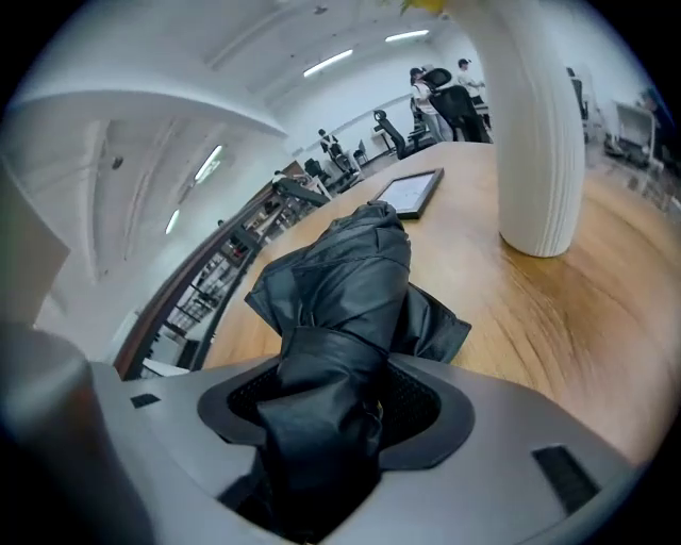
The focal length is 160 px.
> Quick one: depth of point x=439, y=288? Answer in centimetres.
16.7 centimetres
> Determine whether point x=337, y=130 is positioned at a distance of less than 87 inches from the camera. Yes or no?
no
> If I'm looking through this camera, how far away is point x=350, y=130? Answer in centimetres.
406.6 centimetres
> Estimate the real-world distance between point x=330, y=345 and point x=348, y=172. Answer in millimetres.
5160 millimetres
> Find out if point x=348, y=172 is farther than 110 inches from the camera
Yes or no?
yes
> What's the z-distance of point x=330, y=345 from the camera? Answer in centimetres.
7.6 centimetres
